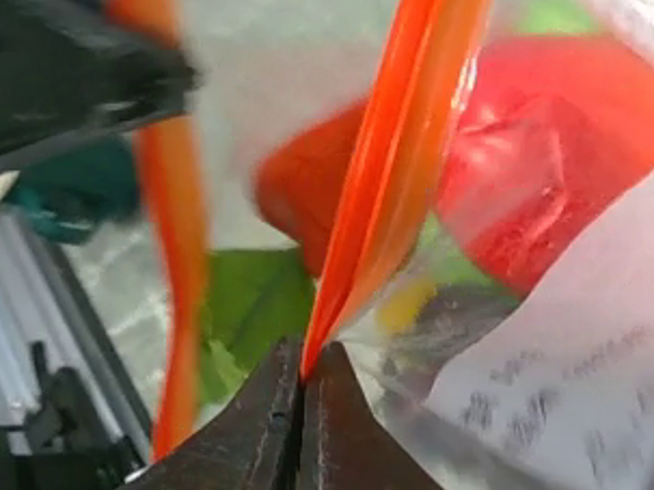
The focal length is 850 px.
Q1. Measure how far the surface at (240, 160) and the surface at (236, 460) are from each other.
A1. 48.5 centimeters

Q2. Measure how far the surface at (296, 380) and the surface at (314, 488) are from each other.
A2. 3.8 centimeters

Q3. Measure how far the surface at (337, 385) and the surface at (9, 275) are from each other.
A3. 65.4 centimeters

Q4. Pick the nearer of the surface at (296, 380) and the surface at (236, 460).
A4. the surface at (236, 460)

Q5. I need the depth offset of the surface at (240, 160) relative to the surface at (337, 385), please.
A5. 44.9 centimeters

